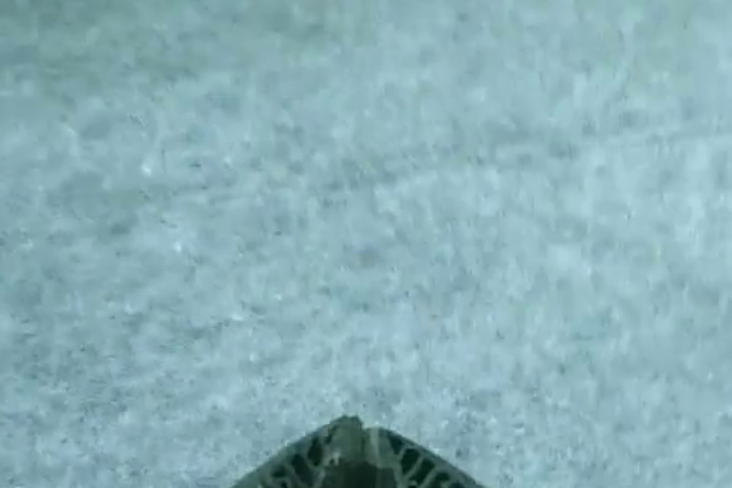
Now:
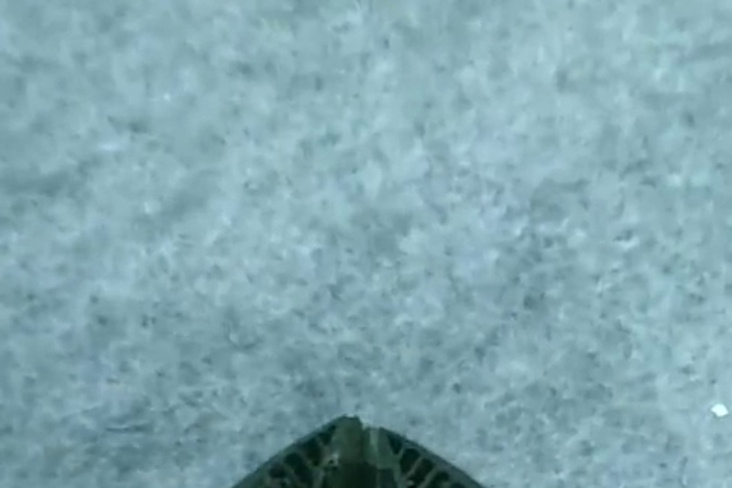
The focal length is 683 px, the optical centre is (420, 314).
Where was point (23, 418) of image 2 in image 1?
[145, 467]
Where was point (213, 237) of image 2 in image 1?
[286, 381]
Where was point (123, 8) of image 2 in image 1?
[263, 241]
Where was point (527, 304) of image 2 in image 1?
[457, 455]
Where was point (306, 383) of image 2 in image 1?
hidden
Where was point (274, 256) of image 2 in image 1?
[319, 399]
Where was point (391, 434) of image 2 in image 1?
on the gripper
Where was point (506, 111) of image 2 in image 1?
[464, 346]
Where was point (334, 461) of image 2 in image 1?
on the gripper
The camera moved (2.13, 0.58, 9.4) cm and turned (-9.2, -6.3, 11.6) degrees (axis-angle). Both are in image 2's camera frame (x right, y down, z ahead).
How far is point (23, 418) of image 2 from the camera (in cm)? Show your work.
Match in image 1: (145, 467)
Lens distortion: small
Without the rotation = (145, 467) rotated by (9.2, 6.3, -11.6) degrees = (258, 394)
Disparity in x = 258 - 23 = 235 px
Pixels from centre = 258 - 420 = -162 px
Depth = (focal length * move right - pixels from centre * move ahead) / disparity = (683 * 2.13 - (-162) * 9.4) / 235 = (1454.79 - (-1522.8)) / 235 = 2977.59 / 235 = 12.7 cm
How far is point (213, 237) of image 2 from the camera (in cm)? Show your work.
Match in image 1: (286, 381)
Lens distortion: small
Without the rotation = (286, 381) rotated by (9.2, 6.3, -11.6) degrees = (368, 289)
Disparity in x = 368 - 213 = 155 px
Pixels from centre = 368 - 420 = -52 px
Depth = (focal length * move right - pixels from centre * move ahead) / disparity = (683 * 2.13 - (-52) * 9.4) / 155 = (1454.79 - (-488.8)) / 155 = 1943.59 / 155 = 12.5 cm
